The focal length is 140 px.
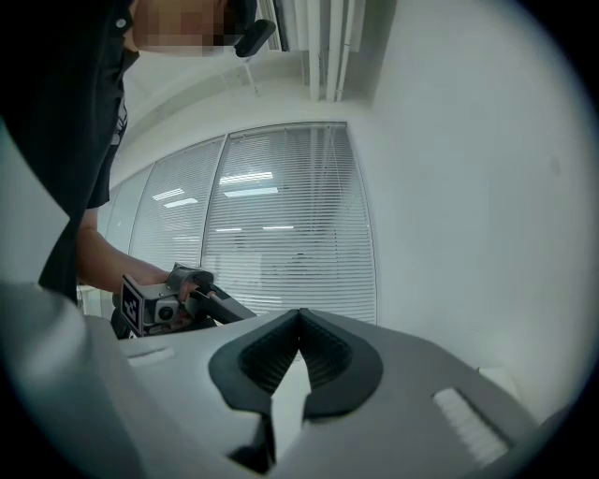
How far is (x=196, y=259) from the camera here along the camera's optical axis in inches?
30.64

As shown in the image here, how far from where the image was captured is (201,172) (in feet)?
3.166

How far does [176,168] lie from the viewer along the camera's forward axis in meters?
1.025

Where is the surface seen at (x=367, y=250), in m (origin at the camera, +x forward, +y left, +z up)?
(0.731, -0.372, -0.066)

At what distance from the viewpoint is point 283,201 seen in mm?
838

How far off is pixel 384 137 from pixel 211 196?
1.322m

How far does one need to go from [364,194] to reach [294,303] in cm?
74.3

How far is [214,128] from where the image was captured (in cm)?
111.0

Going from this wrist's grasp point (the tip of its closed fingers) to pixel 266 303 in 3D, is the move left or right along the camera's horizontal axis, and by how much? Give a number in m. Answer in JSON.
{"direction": "left", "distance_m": 0.167}

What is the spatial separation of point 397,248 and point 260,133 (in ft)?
4.436

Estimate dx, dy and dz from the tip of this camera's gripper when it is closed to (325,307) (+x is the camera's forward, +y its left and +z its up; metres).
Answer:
(0.564, -0.137, -0.298)

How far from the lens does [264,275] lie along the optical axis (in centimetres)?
73.1

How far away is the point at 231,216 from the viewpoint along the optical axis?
0.834 meters

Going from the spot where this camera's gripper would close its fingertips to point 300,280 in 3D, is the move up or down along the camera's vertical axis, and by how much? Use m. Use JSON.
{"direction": "down", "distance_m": 0.165}

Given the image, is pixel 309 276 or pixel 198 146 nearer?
pixel 309 276

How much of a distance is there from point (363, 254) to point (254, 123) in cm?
141.3

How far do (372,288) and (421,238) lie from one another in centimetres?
35.2

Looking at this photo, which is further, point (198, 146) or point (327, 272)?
point (198, 146)

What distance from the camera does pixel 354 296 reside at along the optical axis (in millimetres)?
674

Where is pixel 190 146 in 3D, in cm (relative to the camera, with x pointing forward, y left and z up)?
(108.3, 111.9, 94.4)

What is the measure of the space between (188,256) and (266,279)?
56.2 centimetres

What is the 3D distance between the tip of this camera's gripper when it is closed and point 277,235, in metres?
0.692

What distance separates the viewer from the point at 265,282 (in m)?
0.723

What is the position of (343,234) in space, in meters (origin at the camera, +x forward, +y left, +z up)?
(0.765, -0.241, 0.022)
